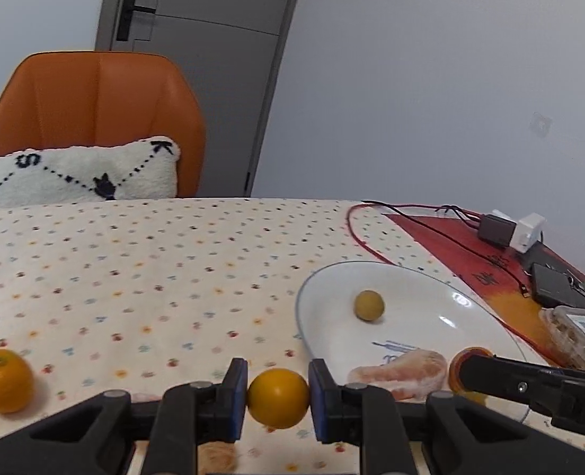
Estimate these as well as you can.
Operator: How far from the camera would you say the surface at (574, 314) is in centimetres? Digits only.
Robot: 37.6
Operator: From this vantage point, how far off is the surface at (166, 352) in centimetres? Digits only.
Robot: 25.9
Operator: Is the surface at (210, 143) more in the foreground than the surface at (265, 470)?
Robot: no
